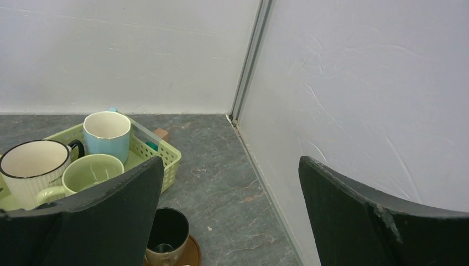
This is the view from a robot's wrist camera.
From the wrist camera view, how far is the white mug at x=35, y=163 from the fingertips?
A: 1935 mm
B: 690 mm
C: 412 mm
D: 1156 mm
C
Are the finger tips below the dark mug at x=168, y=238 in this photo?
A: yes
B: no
B
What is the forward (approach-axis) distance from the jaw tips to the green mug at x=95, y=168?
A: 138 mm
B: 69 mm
A
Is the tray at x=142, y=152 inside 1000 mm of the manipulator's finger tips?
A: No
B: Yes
B
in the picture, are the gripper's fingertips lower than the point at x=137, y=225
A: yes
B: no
B
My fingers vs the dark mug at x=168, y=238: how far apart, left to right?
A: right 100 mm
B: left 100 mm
B
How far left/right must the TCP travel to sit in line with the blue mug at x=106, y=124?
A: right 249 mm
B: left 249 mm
B
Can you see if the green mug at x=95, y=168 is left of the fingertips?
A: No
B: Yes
B
